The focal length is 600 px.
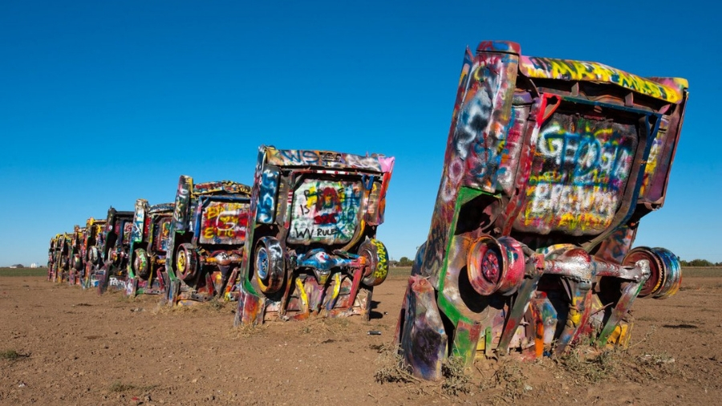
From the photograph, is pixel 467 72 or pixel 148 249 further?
pixel 148 249

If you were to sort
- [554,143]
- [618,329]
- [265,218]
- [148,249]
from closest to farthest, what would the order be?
[554,143] < [618,329] < [265,218] < [148,249]

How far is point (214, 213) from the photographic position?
12773mm

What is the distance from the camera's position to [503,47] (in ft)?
16.0

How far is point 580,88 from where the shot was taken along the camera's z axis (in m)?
5.03

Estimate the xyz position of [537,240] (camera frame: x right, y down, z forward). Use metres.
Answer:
(1.67, 0.35, 5.66)

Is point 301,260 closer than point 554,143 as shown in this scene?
No

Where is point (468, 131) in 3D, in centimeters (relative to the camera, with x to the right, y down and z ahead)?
(93, -62, 518)

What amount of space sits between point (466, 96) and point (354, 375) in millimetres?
3099

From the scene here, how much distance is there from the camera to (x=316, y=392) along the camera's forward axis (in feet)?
18.5

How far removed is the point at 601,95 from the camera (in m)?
5.14

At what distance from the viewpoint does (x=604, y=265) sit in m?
5.56

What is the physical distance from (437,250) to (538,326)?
1.23 m

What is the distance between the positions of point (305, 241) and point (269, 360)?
116 inches

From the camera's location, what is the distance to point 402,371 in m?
5.56

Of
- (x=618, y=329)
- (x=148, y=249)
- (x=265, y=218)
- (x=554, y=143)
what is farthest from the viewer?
(x=148, y=249)

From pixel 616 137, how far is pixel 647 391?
224 cm

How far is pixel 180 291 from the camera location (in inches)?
523

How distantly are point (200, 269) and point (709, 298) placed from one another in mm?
12661

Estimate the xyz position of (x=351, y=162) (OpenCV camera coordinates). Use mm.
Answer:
(-153, -674, 9945)

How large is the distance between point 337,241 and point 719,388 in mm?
6100

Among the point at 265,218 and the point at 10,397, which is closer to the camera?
the point at 10,397

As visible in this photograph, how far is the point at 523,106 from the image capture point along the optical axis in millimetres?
4934
